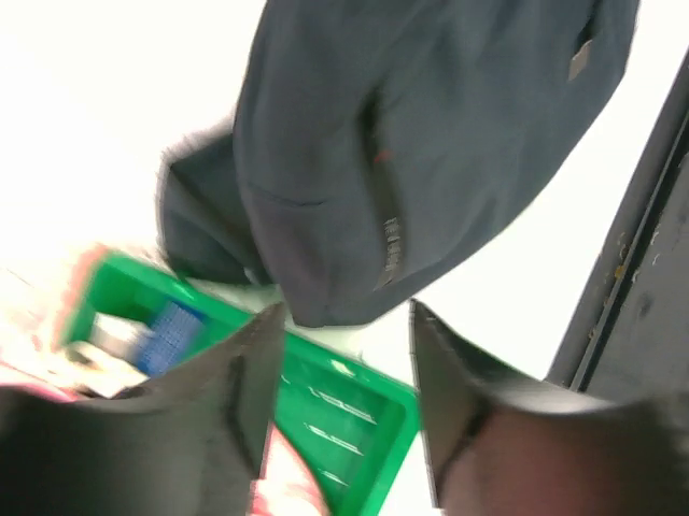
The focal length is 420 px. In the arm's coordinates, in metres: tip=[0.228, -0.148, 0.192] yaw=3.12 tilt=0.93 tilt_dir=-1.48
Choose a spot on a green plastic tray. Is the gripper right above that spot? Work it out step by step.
Green plastic tray: at (350, 419)
Where the gripper would land: (382, 292)
Gap right in the picture ≈ -0.025 m
Gap up in the picture ≈ -0.100 m
Picture right, in the arm's axes = (cos(yaw), sin(yaw)) = (cos(3.12), sin(3.12)) = (-1.000, 0.022)
Picture up, in the arm's axes = (-sin(yaw), cos(yaw)) = (-0.022, -1.000)
Move = gap right · picture right + gap up · picture up = -0.025 · (-1.000, 0.022) + (-0.100) · (-0.022, -1.000) = (0.027, 0.099) m
New position = tip + move = (0.228, -0.148) + (0.027, 0.099) = (0.255, -0.049) m
Length of the move = √(0.027² + 0.099²) = 0.103 m
Lined up (within 0.02 m)? 0.103 ≥ 0.02, so no
